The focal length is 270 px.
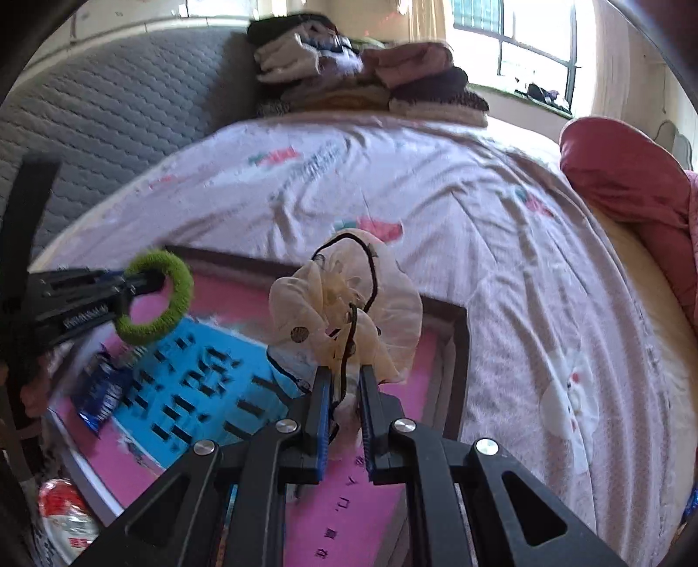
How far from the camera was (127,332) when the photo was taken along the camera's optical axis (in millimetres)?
143

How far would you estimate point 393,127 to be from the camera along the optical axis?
556mm

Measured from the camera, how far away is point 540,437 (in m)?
0.125

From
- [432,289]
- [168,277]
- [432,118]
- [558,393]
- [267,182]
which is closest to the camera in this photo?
[558,393]

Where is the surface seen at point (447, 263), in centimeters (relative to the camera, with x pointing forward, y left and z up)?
(23.8, -9.5, 3.9)

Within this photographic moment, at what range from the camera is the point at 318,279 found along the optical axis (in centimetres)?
12.4

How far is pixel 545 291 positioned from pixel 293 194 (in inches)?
12.55

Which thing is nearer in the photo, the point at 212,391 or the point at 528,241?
the point at 212,391

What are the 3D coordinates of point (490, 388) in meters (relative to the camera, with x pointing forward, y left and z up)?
(0.155, -0.097, -0.056)

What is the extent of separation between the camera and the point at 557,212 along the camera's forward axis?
0.303 m

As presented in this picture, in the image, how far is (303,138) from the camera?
0.516m

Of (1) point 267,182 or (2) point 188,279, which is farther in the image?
(1) point 267,182

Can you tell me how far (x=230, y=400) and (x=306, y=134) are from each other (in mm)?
605

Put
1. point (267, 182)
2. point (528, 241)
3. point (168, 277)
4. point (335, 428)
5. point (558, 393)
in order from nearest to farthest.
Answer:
1. point (335, 428)
2. point (558, 393)
3. point (168, 277)
4. point (528, 241)
5. point (267, 182)

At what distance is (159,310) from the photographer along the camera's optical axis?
21.2 cm

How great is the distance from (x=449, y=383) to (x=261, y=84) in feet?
4.510

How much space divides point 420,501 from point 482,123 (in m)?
1.123

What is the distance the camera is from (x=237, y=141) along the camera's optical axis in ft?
1.822

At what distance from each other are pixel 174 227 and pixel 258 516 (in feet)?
1.229

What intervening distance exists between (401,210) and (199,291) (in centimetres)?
23.9

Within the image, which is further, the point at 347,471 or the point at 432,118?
the point at 432,118

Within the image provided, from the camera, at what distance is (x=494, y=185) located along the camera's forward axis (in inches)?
13.48

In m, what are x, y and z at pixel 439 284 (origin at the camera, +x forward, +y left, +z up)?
(0.223, -0.081, 0.018)
